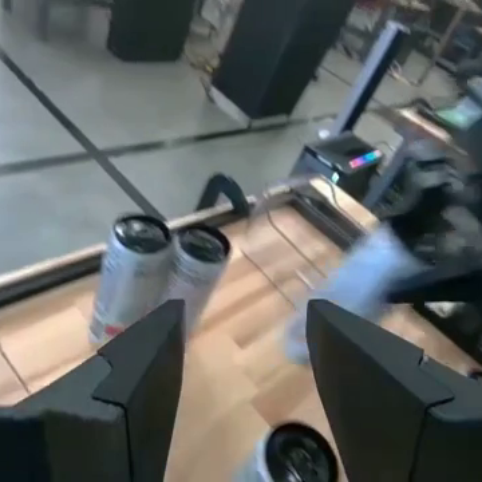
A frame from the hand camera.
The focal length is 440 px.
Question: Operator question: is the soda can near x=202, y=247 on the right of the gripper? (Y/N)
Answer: N

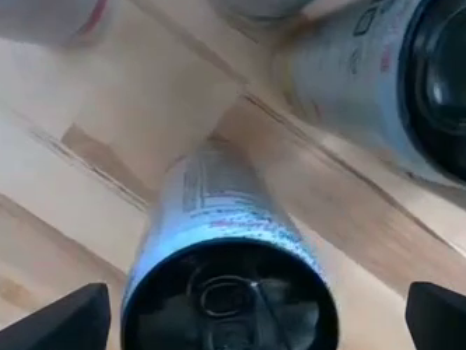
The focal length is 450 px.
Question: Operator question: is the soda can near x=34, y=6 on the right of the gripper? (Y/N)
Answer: N

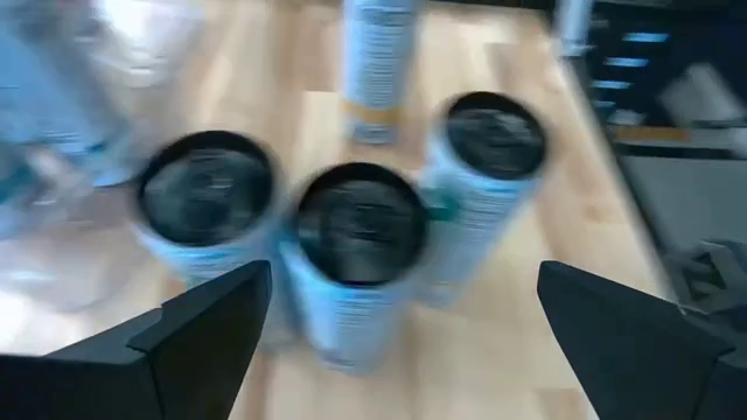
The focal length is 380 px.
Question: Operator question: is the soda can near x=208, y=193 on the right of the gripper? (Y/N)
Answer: N

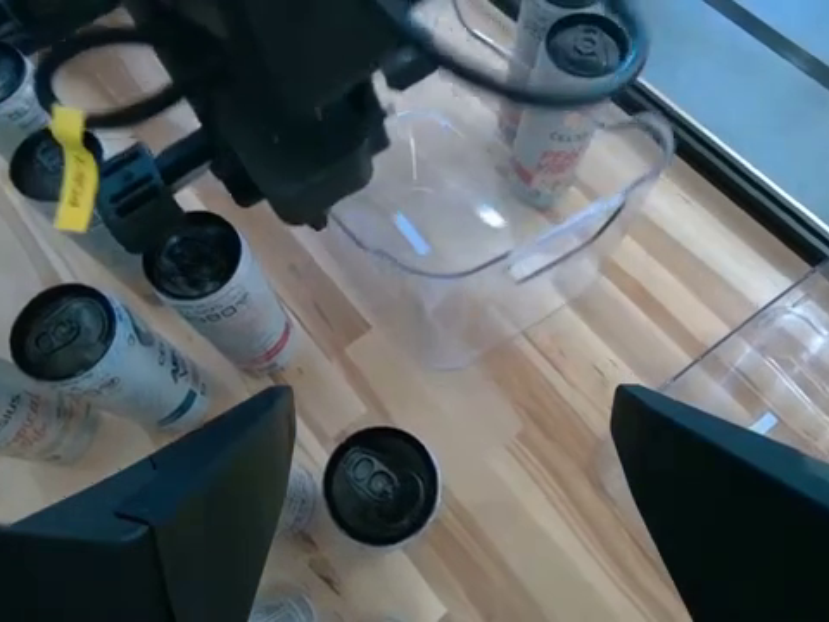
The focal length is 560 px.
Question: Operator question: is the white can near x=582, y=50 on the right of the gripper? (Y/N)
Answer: Y

